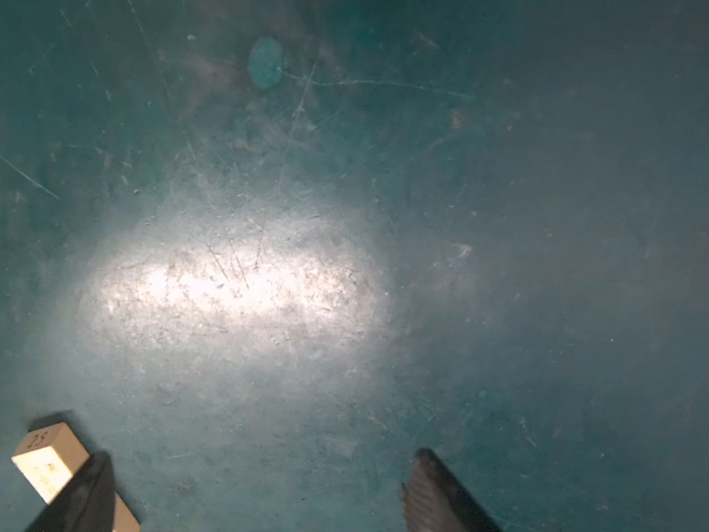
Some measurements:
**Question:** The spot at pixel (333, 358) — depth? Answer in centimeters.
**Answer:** 20.2 cm

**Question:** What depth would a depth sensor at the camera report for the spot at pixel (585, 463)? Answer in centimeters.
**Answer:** 24.1 cm

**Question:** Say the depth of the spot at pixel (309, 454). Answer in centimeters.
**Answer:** 22.6 cm

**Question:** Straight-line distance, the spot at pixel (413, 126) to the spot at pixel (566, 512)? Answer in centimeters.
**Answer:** 19.3 cm

